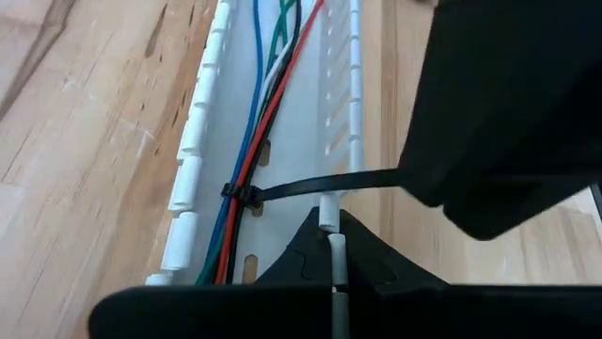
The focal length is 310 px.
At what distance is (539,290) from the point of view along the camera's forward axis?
3.6 centimetres

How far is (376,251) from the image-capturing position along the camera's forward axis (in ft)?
0.240

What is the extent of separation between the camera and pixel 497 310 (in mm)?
36

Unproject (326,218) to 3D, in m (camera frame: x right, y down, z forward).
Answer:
(0.007, 0.014, 0.093)

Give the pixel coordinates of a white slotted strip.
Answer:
(212, 112)

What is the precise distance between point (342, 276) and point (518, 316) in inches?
1.69

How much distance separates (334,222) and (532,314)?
5.8 cm

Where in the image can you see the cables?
(246, 141)

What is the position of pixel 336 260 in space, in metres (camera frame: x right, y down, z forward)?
(0.008, 0.022, 0.076)

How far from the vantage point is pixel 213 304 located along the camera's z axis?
35 millimetres

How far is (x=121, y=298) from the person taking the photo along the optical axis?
1.36 inches

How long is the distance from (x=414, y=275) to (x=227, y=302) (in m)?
0.042

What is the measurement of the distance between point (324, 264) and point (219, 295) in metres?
0.036

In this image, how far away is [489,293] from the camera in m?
0.035

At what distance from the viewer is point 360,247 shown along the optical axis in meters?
0.077

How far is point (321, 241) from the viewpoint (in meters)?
0.079
